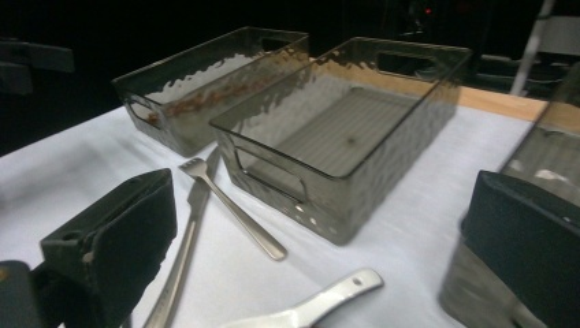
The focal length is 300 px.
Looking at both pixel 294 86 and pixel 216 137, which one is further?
pixel 294 86

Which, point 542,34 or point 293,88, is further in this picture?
point 542,34

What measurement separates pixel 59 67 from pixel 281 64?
0.27 meters

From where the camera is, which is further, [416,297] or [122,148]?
[122,148]

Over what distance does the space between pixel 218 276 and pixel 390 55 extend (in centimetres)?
34.3

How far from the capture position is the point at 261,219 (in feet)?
0.91

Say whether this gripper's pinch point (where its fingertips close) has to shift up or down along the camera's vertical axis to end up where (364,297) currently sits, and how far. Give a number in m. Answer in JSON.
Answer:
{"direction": "down", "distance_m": 0.087}

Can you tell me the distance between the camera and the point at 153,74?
450 mm

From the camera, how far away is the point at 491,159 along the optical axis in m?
0.30

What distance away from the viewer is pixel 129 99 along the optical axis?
400mm

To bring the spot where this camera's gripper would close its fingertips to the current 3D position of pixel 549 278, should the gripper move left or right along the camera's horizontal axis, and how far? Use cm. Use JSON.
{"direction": "right", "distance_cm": 4.7}

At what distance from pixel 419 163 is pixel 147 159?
329 mm

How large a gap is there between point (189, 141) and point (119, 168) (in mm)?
100

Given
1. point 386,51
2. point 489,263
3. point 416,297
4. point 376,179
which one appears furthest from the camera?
point 386,51

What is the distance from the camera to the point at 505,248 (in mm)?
73

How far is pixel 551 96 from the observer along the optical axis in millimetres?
243

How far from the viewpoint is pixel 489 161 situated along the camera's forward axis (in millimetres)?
295

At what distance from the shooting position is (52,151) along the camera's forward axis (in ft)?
1.44

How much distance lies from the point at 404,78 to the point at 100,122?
0.48m

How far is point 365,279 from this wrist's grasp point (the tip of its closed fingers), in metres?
0.13

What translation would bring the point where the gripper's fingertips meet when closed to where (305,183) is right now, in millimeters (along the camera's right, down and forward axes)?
(3, 9, 109)

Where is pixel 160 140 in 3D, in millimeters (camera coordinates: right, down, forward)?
(-173, -31, 398)

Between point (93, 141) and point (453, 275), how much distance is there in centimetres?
48.5

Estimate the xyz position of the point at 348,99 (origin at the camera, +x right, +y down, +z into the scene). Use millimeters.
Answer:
(85, -93, 431)

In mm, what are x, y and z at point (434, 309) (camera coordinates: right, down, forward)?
(96, 97, 195)

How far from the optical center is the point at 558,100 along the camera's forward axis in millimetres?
263

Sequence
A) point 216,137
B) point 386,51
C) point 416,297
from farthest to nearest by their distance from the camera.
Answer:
point 386,51 > point 216,137 > point 416,297
